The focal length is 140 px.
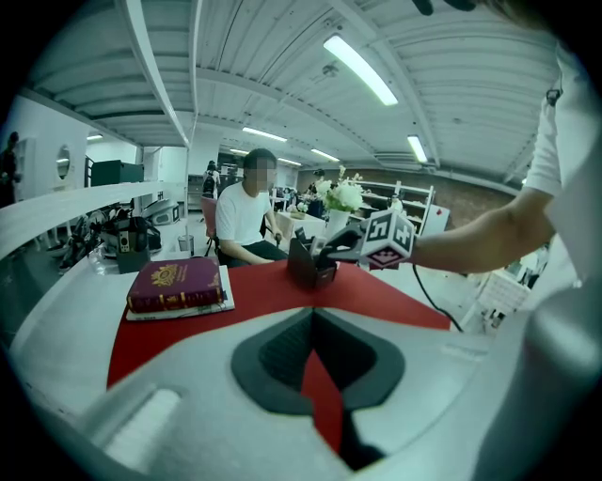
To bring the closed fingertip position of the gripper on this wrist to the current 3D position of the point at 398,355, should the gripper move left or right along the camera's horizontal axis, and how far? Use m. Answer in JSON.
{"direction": "right", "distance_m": 0.027}

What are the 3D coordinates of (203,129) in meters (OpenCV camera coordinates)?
(-3.442, -3.531, 3.320)

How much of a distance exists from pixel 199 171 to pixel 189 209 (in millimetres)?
1366

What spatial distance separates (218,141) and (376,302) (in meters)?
5.982

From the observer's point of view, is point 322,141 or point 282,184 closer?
point 322,141

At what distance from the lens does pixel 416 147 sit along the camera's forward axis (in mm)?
2194

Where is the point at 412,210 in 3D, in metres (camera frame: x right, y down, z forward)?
(3.035, -0.768, 3.610)

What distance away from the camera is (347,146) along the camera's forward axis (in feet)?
13.043

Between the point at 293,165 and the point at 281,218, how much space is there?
394.7 centimetres

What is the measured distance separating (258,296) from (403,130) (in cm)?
377.3

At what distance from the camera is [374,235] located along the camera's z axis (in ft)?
0.785

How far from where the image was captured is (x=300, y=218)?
7.002ft

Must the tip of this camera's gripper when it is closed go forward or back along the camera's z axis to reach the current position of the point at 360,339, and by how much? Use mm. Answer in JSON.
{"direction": "back", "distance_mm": 53}

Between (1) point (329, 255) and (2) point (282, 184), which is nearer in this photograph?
(1) point (329, 255)

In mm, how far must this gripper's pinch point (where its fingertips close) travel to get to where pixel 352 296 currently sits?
361

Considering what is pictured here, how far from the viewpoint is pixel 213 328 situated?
0.751 ft

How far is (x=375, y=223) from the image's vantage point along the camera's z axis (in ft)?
0.829

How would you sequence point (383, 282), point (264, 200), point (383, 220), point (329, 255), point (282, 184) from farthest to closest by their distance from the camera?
point (282, 184), point (264, 200), point (383, 282), point (329, 255), point (383, 220)

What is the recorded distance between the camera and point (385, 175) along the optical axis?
14.124 ft

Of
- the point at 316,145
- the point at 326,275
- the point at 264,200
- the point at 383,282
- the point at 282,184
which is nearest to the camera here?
the point at 326,275

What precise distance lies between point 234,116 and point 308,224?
360.1 cm

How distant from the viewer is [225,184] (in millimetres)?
4860

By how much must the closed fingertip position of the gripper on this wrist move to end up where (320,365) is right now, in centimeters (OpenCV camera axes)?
(1.2, 18.0, 9.3)

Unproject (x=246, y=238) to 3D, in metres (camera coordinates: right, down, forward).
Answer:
(-0.468, 0.009, 1.016)

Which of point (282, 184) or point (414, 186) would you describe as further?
point (282, 184)

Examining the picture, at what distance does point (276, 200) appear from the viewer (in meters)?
4.812

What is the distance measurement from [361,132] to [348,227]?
3.920 meters
